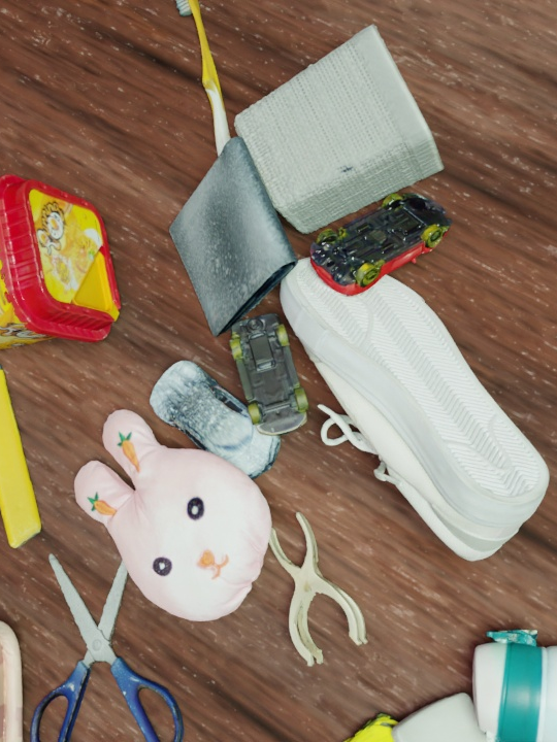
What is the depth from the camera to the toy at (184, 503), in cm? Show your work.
Edges: (76, 473), (260, 572)
Real span across the line of sight ≈ 14.7 cm
Span in the image = √((260 − 76)² + (572 − 473)²) = 209 px
Focal length ≈ 950 px
Depth = focal length × real span ÷ span in the image = 950 × 14.7 ÷ 209 = 66.8 cm
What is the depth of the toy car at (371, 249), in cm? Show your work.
Edges: (318, 275), (436, 204)
Real span across the line of sight ≈ 9.6 cm
Span in the image = √((436 − 318)² + (275 − 204)²) = 138 px
Depth = focal length × real span ÷ span in the image = 950 × 9.6 ÷ 138 = 66.1 cm
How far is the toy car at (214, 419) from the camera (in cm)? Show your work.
Edges: (160, 377), (271, 467)
Real span across the line of sight ≈ 10.3 cm
Span in the image = √((271 − 160)² + (467 − 377)²) = 143 px
Depth = focal length × real span ÷ span in the image = 950 × 10.3 ÷ 143 = 68.4 cm
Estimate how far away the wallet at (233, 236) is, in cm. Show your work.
Edges: (239, 137), (214, 335)
Real span across the line of sight ≈ 14.0 cm
Span in the image = √((239 − 214)² + (335 − 137)²) = 200 px
Depth = focal length × real span ÷ span in the image = 950 × 14.0 ÷ 200 = 66.5 cm
